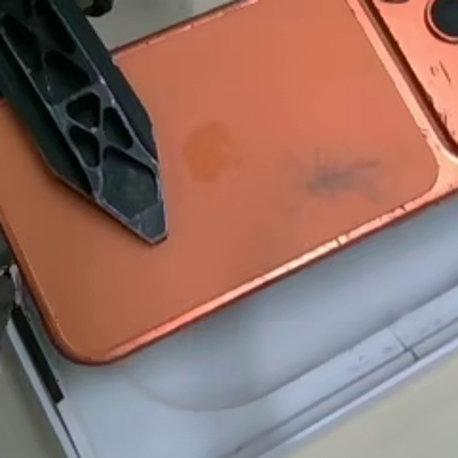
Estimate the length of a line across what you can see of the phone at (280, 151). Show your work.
Real size ≈ 7.5 cm
Edge pixels: (215, 12), (328, 253)
Size in the image = √((328 − 215)² + (253 − 12)²) = 266 px
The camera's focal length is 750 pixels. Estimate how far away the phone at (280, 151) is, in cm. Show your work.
Depth = focal length × real size ÷ size in the image = 750 × 7.5 ÷ 266 = 21.1 cm
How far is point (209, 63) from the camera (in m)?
0.206
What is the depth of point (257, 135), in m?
0.202
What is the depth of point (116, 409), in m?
0.217
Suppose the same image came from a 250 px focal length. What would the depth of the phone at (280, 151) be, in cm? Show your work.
Depth = focal length × real size ÷ size in the image = 250 × 7.5 ÷ 266 = 7.0 cm
